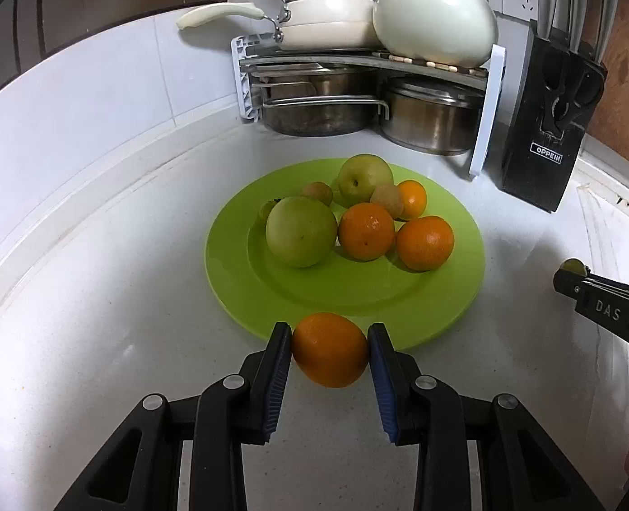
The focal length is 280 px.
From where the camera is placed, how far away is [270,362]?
90 millimetres

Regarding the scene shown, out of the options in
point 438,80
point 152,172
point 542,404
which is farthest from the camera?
point 152,172

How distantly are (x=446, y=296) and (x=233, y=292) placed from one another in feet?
0.454

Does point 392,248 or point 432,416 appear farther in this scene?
point 392,248

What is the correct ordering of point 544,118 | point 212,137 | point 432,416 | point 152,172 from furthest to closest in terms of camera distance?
1. point 212,137
2. point 152,172
3. point 544,118
4. point 432,416

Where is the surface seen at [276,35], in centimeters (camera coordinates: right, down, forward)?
(-6.3, -33.6, 32.4)

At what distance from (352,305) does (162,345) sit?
136 millimetres

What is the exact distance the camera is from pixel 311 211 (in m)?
0.179

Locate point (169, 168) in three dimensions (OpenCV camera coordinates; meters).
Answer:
(-0.220, -0.131, 0.364)

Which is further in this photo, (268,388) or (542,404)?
(542,404)

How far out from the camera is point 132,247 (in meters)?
0.245

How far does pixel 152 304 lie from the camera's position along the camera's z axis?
193mm

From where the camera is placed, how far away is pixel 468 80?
210 mm

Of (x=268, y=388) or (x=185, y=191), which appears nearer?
(x=268, y=388)

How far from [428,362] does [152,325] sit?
19.4cm

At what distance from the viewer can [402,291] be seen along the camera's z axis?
18.1cm

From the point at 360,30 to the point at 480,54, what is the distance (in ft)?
0.543

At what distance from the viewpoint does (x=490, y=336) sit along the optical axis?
0.155m

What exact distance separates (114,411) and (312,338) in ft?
0.510

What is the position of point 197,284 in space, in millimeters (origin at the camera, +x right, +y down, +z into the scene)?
(-93, 23, 206)

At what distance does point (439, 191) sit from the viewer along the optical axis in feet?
0.790

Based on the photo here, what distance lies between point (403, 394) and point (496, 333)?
0.130 m

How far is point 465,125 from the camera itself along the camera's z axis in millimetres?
308
